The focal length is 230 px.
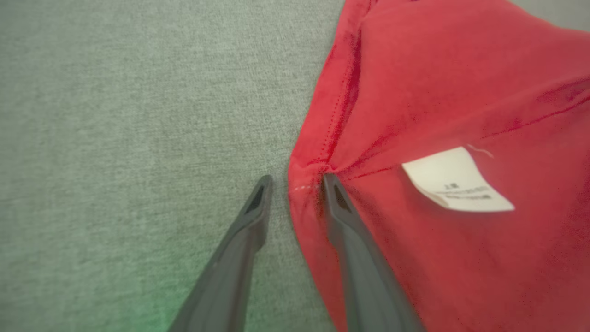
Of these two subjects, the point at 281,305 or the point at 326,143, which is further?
the point at 326,143

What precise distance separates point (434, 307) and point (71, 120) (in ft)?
0.589

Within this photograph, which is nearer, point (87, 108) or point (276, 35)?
point (87, 108)

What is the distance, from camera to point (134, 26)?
0.121 metres

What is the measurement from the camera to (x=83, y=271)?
0.081 m

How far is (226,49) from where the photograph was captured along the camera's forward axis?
0.404ft

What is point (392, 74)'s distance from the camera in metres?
0.116

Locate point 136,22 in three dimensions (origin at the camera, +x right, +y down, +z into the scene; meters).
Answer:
(-0.092, -0.088, 0.122)

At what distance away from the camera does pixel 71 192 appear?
3.47 inches

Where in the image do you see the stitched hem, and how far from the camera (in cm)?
(322, 139), 11.2 cm

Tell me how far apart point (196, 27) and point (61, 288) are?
0.141 meters

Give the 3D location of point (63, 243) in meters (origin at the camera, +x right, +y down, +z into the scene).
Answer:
(-0.092, 0.026, 0.082)

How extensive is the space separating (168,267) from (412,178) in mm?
113

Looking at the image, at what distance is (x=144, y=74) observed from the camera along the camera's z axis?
11.0 centimetres

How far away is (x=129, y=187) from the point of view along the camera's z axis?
9.2 centimetres

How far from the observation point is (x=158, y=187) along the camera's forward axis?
9.4 centimetres
